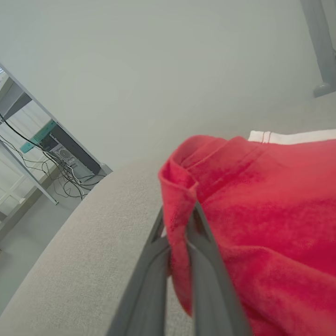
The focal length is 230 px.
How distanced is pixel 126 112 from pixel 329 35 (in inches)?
24.60

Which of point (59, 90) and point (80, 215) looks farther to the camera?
point (59, 90)

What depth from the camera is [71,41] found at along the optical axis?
744 millimetres

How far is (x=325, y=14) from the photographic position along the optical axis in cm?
46.6

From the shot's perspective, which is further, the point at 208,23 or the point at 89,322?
the point at 208,23

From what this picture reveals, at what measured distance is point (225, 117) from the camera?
2.335ft

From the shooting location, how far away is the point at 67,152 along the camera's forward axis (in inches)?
63.47

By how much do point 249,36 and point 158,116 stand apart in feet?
1.217

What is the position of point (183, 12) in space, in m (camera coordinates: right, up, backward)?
(0.036, 0.368, -0.570)

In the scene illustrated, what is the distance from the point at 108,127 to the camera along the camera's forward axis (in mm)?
961

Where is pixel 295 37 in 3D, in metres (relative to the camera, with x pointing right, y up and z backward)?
(0.280, 0.287, -0.510)

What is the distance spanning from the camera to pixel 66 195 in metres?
1.866

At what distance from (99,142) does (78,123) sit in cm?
11.3

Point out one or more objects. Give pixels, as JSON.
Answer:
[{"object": "garment", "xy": [299, 224]}]

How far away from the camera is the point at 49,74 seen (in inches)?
34.58

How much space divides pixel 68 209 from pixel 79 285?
60.52 inches

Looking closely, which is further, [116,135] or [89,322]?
[116,135]

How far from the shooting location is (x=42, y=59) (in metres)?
0.842
